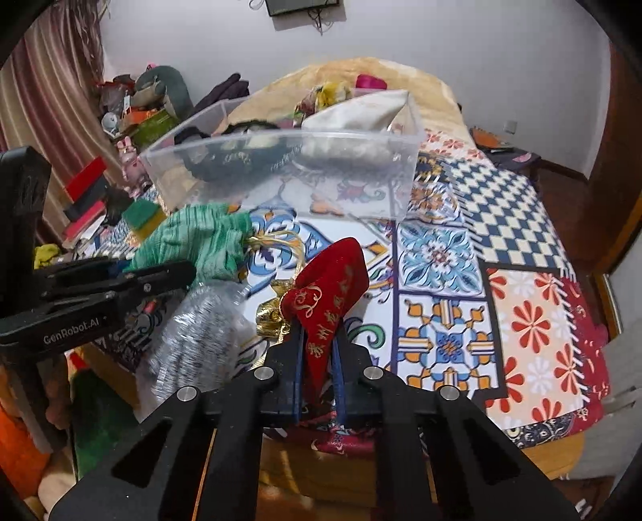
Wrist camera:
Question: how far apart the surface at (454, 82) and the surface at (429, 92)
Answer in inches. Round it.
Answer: Best guess: 35 inches.

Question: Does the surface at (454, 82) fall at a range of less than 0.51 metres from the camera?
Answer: No

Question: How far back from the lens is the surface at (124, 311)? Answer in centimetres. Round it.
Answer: 10 centimetres.

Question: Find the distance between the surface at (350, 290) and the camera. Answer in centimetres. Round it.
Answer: Its depth is about 12 centimetres.

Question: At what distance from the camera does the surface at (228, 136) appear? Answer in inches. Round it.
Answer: That's 6 inches.

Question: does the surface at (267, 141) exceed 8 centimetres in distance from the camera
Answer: Yes

